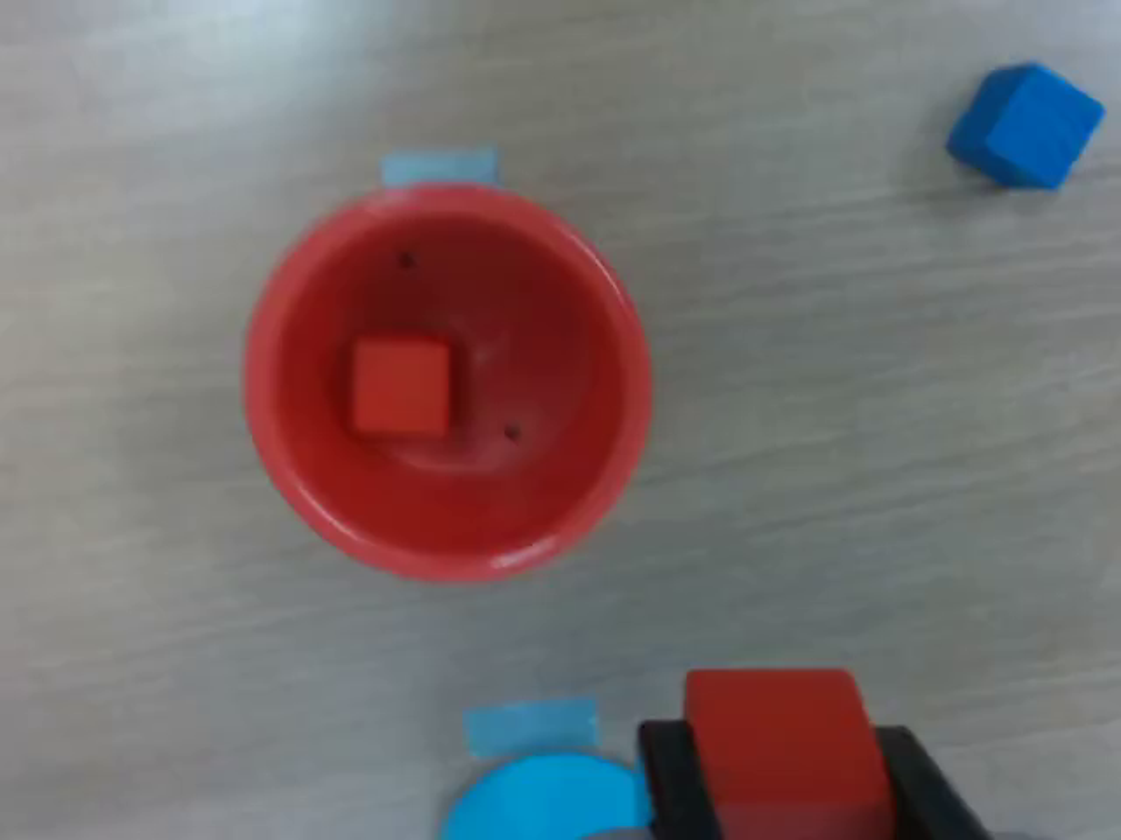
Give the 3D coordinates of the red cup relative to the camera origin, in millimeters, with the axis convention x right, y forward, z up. (-25, 311, 46)
